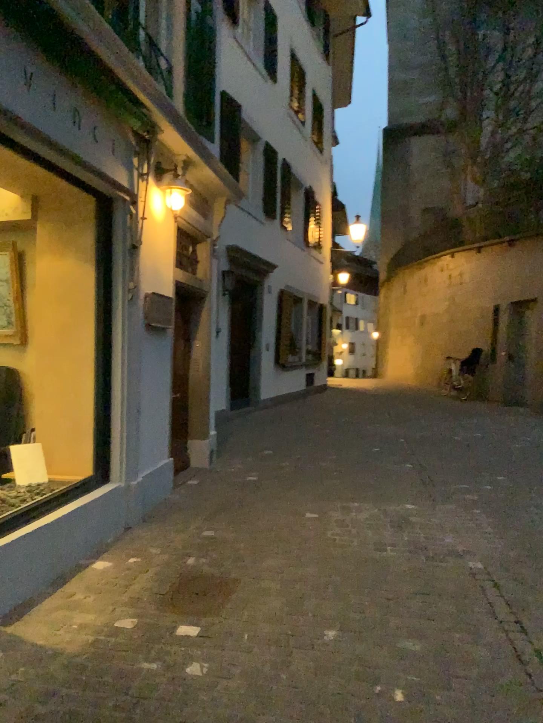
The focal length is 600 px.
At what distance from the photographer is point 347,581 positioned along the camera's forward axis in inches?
138

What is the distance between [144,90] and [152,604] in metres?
3.22

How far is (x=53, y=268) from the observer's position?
4.41 meters

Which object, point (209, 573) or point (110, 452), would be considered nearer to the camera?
point (209, 573)

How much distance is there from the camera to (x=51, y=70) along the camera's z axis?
3.16m

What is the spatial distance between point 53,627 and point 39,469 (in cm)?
173

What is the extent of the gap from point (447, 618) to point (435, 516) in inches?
71.8

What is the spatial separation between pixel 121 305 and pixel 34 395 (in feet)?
3.61

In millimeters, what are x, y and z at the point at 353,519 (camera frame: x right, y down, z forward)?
(653, 1307, 4719)

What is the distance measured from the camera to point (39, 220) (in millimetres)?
4348

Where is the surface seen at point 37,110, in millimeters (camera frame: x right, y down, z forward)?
(-1190, -1242, 3059)

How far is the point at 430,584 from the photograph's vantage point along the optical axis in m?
3.51

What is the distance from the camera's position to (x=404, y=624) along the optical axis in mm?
2996

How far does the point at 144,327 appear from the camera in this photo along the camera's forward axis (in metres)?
4.95

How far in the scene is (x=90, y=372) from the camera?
430 centimetres

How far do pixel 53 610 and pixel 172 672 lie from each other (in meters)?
0.86

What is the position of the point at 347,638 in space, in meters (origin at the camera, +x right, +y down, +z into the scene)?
(0.37, 1.35, 2.83)

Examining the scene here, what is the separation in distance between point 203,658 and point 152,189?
3512 millimetres

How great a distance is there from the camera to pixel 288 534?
4.34 metres

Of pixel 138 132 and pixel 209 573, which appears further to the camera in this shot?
pixel 138 132
